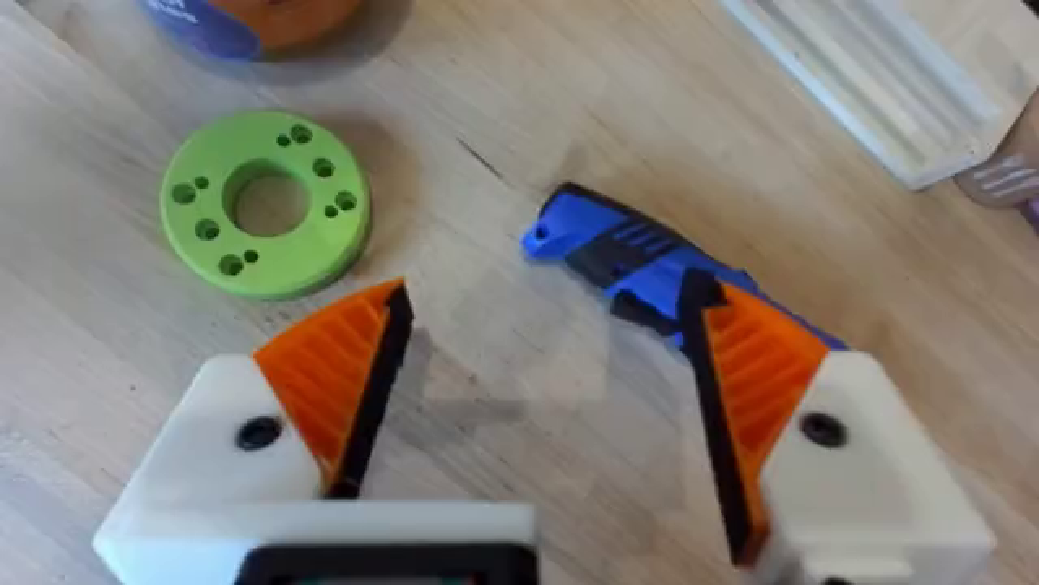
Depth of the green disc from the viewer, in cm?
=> 28.2 cm
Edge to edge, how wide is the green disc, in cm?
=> 8.9 cm
